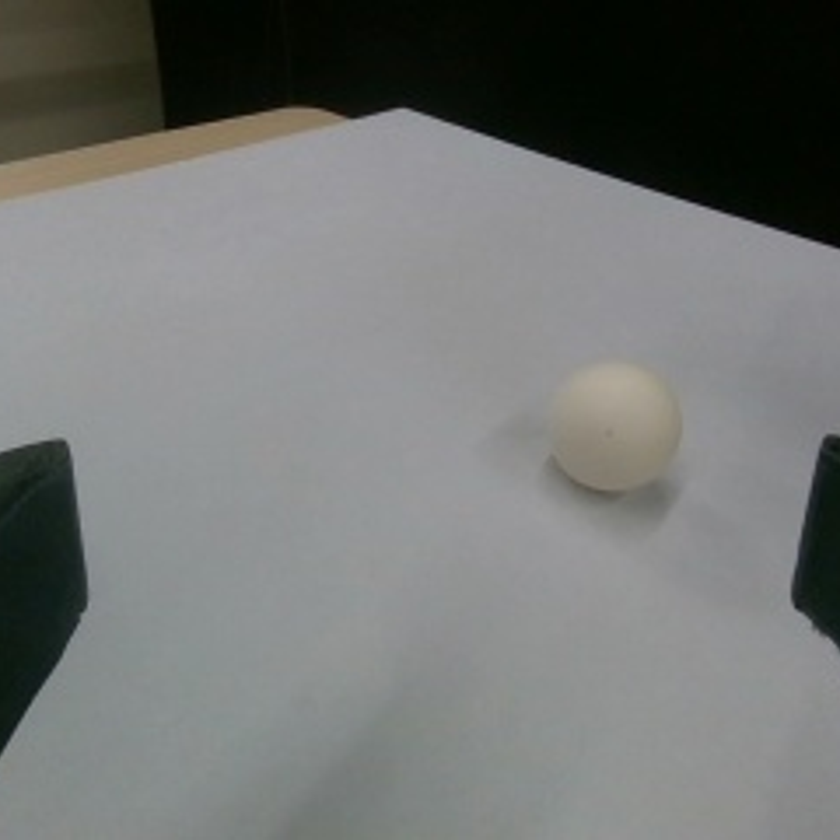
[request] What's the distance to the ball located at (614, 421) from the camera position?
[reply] It's roughly 21.9 centimeters from the lens.
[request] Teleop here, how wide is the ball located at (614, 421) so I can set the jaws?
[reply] I'd say 3.7 centimeters.
